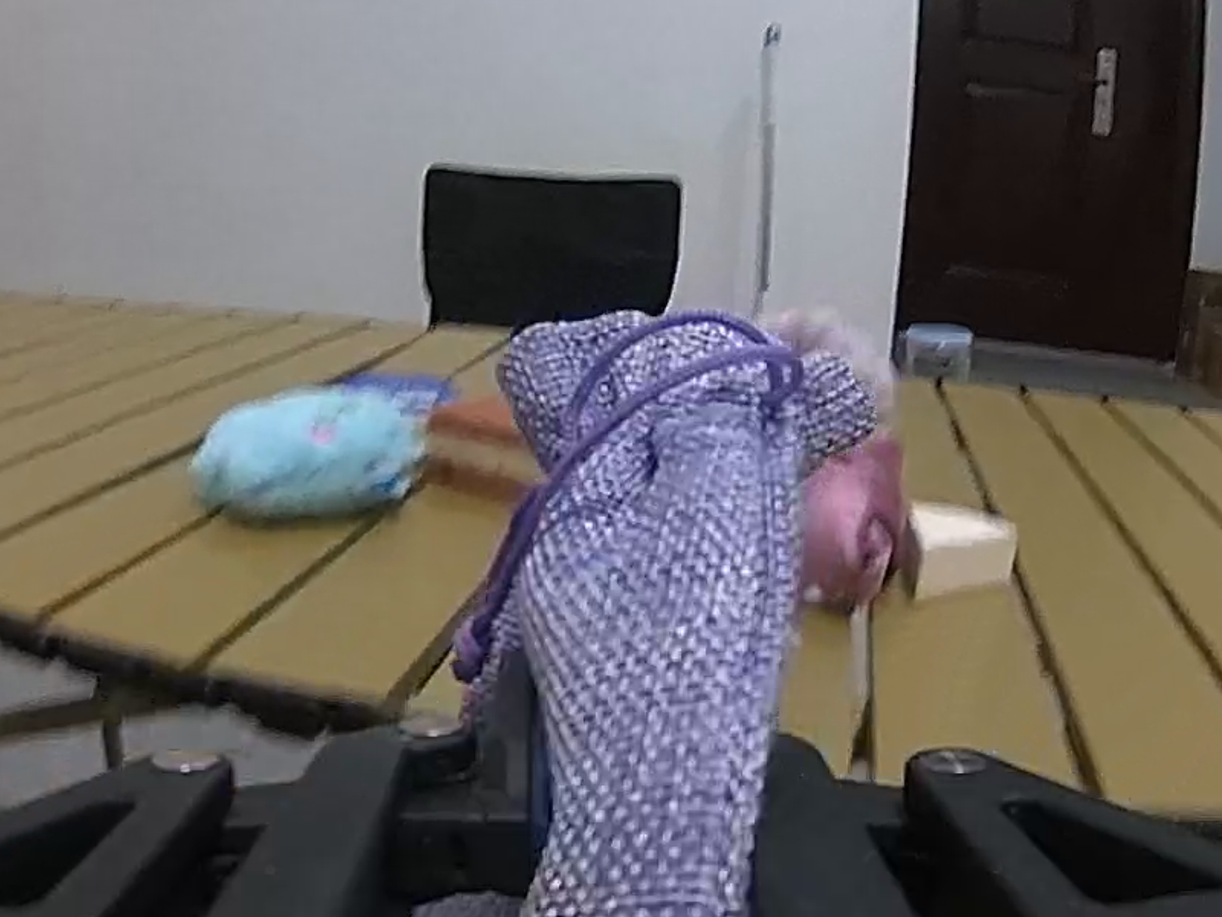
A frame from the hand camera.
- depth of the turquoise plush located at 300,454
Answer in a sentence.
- The turquoise plush located at 300,454 appears at a camera distance of 0.401 m.
